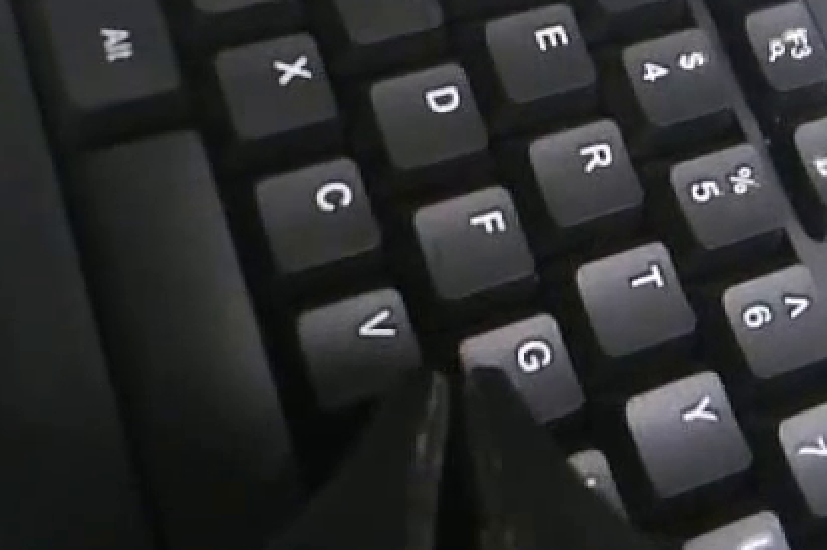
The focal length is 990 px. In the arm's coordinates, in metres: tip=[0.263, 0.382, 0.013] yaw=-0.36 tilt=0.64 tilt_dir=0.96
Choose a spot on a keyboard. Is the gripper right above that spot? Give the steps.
Keyboard: at (306, 87)
Where the gripper would land: (439, 493)
Offset right in the picture ≈ -0.019 m
Offset up in the picture ≈ 0.054 m
Picture right, in the arm's axes = (cos(yaw), sin(yaw)) = (cos(-0.36), sin(-0.36)) = (0.936, -0.352)
Picture up, in the arm's axes = (-sin(yaw), cos(yaw)) = (0.352, 0.936)
Move = offset right * picture right + offset up * picture up = -0.019 * (0.936, -0.352) + 0.054 * (0.352, 0.936) = (0.001, 0.057) m
Target = tip + move = (0.263, 0.382) + (0.001, 0.057) = (0.264, 0.439) m
Length of the move = sqrt(0.001^2 + 0.057^2) = 0.057 m
Lined up (within 0.02 m)? 0.057 >= 0.02, so no
